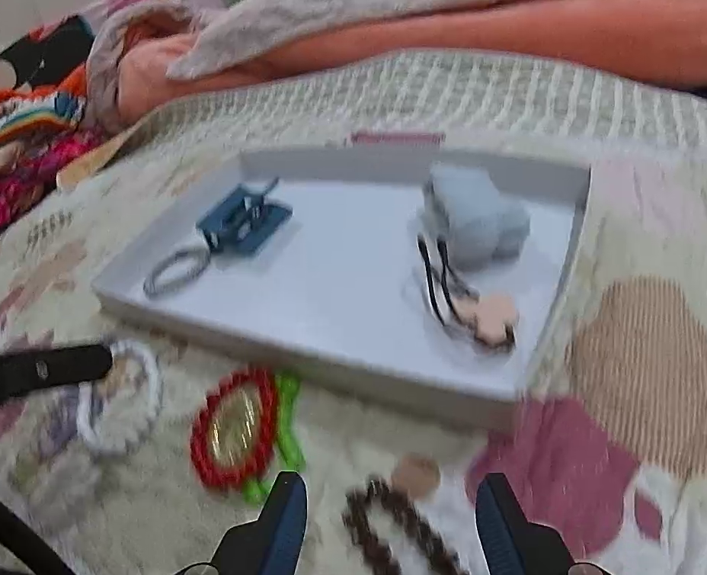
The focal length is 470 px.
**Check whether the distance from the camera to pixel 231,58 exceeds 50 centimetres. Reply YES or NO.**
YES

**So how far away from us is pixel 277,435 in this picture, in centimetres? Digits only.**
22.0

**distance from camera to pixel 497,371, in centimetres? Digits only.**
22.1

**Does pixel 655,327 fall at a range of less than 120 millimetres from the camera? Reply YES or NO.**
NO

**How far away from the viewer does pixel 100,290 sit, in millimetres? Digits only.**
331

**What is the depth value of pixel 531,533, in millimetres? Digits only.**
81

